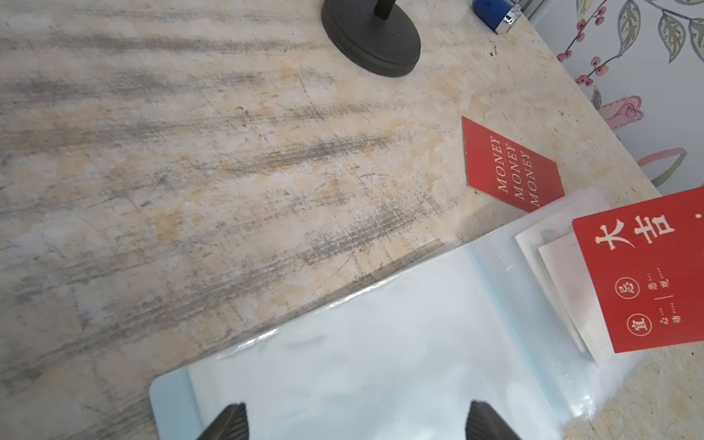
Between the spot at x=313, y=418 and the spot at x=477, y=213, the nearer to the camera turns out to be the spot at x=313, y=418.
Between the spot at x=693, y=44 and the spot at x=193, y=98, the nearer to the camera turns out to be the spot at x=193, y=98.
Between the spot at x=65, y=41 and the spot at x=67, y=286, the nearer to the camera turns out to be the spot at x=67, y=286.
The camera is separated from the spot at x=7, y=40 by 20.6 cm.
The spot at x=477, y=213 and the spot at x=7, y=40 are 34.9 cm apart.
